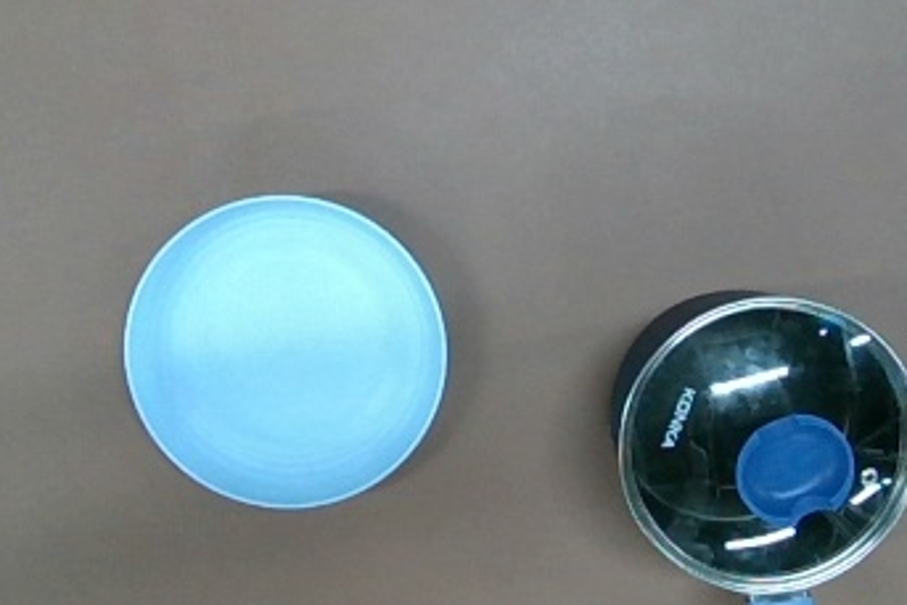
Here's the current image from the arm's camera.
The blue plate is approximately 199 mm in width.
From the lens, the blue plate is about 655 mm away.
